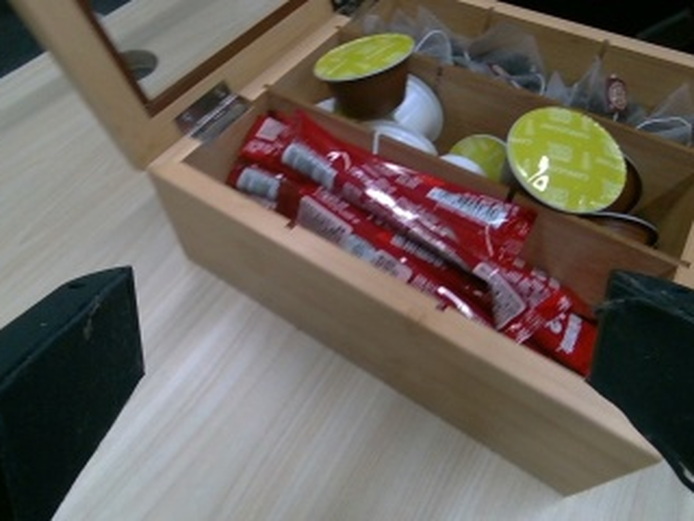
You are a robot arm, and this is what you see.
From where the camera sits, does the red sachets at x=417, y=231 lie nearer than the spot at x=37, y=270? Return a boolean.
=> True
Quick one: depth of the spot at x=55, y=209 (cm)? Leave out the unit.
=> 30.4
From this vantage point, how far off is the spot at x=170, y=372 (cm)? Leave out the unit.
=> 24.0
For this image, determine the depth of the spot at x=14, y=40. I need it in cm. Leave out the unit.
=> 160.7
